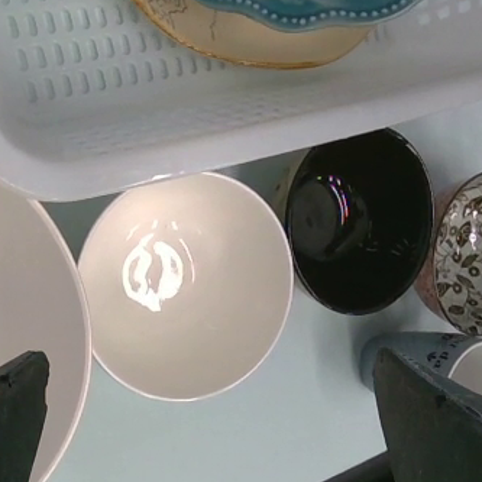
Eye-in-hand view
If the medium bowl seen at (479, 275) were pushed to the right in the image, would it end up nearer the photo's centre? -> No.
Would it be wrong to say the part of the medium bowl seen at (479, 275) is in the right half of the picture? -> No.
